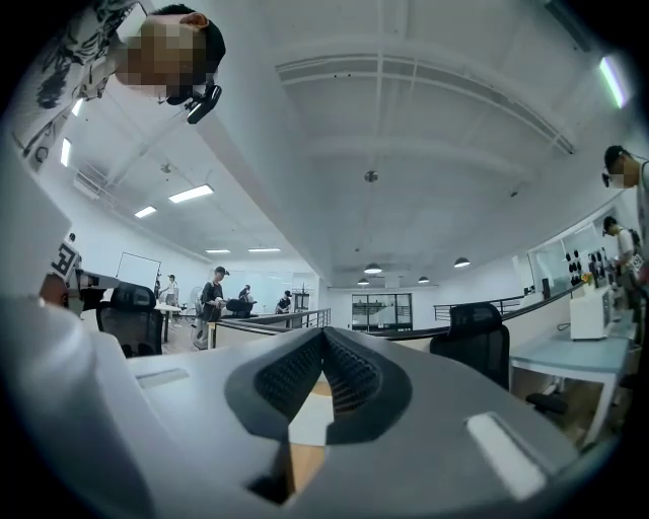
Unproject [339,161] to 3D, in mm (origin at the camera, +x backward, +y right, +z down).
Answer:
(-2458, 250, -1619)

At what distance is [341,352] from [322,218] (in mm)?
3983

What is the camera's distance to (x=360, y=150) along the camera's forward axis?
222.1 centimetres

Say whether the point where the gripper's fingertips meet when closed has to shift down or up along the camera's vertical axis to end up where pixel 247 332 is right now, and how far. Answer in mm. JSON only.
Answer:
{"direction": "down", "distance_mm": 442}

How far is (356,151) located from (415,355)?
2838 millimetres

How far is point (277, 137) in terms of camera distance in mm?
1478

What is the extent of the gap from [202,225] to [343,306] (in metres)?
6.409

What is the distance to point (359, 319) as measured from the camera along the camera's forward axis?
633.5cm

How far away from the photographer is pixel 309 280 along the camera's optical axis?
17.572 feet

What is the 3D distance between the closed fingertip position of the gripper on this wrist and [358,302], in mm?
7010

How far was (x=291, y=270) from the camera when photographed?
5518 millimetres

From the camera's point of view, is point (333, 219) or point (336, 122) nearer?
point (336, 122)

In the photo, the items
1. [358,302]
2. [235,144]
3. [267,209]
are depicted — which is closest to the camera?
[235,144]

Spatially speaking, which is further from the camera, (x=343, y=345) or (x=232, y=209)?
(x=232, y=209)

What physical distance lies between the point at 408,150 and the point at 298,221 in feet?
7.163

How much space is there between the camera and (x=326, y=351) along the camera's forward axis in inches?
3.91

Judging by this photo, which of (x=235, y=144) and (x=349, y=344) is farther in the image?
(x=235, y=144)

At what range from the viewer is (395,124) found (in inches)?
68.27

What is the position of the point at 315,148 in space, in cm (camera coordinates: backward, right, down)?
(-221.8, -14.8, -171.8)

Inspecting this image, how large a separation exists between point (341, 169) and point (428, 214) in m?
2.619

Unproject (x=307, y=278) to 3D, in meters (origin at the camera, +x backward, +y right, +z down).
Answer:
(-5.382, -0.611, 0.872)

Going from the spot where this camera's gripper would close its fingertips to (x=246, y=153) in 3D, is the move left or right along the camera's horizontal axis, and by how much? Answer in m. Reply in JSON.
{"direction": "left", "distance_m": 0.598}

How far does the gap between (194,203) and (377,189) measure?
4.705m

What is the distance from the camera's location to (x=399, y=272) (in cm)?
638.4

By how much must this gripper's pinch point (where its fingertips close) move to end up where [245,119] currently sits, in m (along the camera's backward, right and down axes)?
(-0.784, -0.612, -1.110)

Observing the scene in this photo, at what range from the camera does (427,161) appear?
221.4cm

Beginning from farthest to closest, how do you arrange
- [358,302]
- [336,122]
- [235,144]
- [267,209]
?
[358,302] → [336,122] → [267,209] → [235,144]
